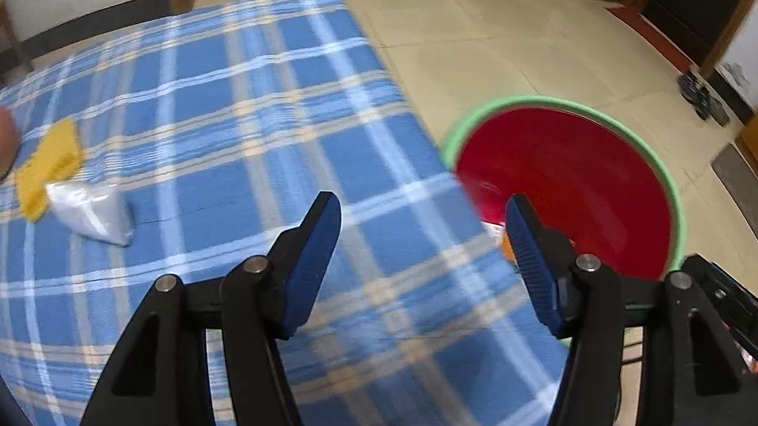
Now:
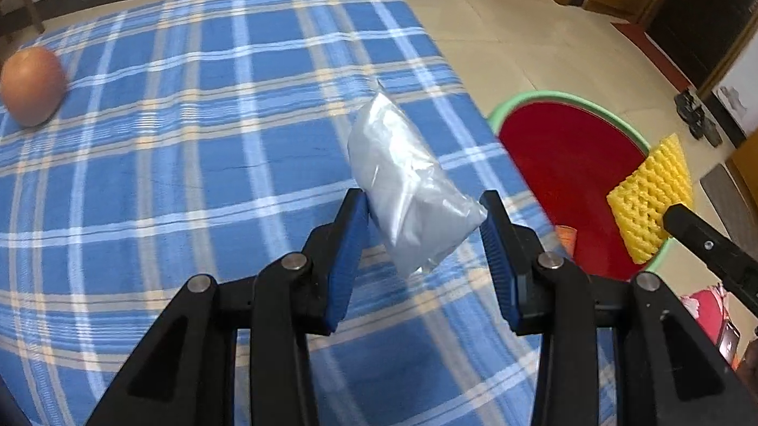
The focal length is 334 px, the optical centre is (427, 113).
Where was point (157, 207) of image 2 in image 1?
[86, 264]
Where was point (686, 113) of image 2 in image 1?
[691, 94]
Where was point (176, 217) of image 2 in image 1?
[101, 274]
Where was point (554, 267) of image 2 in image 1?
on the gripper
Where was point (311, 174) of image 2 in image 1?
[220, 228]
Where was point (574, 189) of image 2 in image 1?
[568, 201]
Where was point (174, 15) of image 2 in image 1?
[112, 55]
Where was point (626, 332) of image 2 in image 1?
on the gripper
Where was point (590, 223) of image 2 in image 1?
[589, 237]
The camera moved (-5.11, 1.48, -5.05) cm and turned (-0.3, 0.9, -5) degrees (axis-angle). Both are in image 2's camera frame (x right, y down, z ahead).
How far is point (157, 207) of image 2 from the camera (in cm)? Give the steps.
Match in image 1: (86, 264)
Lens distortion: too large to triangulate
Depth ≈ 15.2 cm
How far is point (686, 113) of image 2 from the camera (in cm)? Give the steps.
Match in image 1: (691, 94)
Lens distortion: too large to triangulate
Depth ≈ 156.7 cm
